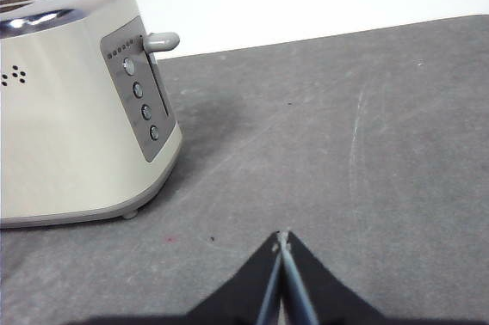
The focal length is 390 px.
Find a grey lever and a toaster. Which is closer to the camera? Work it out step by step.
Grey lever: at (157, 41), depth ~ 34.3 cm
Toaster: at (92, 137), depth ~ 30.5 cm
Compare the depths: 30.5 < 34.3
Closer to the camera: toaster
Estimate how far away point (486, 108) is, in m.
0.429
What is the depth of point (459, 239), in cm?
28.2
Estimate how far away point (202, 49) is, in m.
0.772
